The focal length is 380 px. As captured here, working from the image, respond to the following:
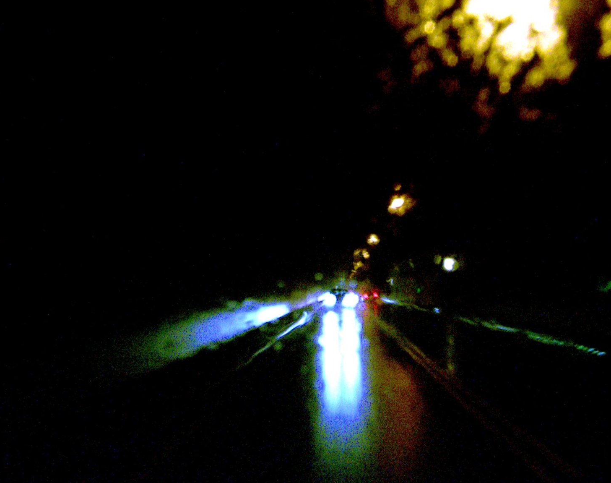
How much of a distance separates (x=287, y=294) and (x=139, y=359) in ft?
58.0

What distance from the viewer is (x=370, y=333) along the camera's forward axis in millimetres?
13550

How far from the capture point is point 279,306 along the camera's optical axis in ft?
66.0

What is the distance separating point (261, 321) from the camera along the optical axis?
15.1 m

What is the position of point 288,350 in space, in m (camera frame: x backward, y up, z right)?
(-10.31, -2.97, -0.48)

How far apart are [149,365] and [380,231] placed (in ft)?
59.0

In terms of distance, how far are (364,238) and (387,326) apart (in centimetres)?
1084

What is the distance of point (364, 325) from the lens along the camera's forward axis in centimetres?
1645

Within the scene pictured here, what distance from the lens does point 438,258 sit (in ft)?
86.4

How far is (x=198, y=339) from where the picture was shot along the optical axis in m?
8.77

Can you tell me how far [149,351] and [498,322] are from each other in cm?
1292

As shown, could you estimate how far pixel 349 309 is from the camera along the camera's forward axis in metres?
27.7

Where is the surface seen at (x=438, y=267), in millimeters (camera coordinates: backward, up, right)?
(-26845, -1832, 9597)

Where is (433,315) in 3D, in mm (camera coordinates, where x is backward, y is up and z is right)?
(-20555, -4075, 7143)

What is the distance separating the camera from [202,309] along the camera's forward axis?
9507 millimetres

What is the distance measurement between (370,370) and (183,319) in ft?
13.5

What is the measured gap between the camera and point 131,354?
620 cm

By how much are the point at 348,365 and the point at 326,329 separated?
24.0 ft
